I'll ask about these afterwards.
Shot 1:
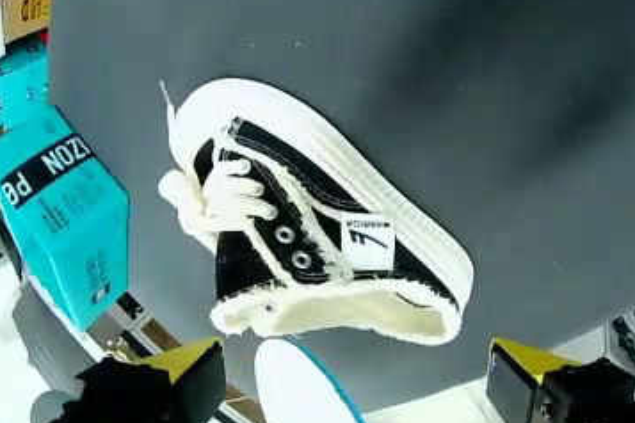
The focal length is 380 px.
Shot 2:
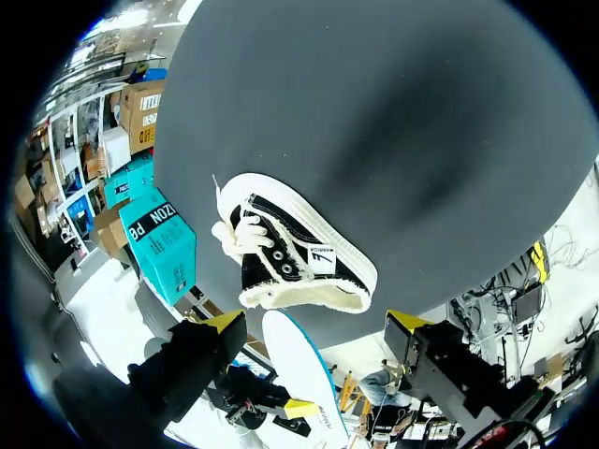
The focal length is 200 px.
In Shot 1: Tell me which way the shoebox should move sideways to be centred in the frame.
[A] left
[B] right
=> [B]
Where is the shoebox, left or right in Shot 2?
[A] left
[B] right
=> [A]
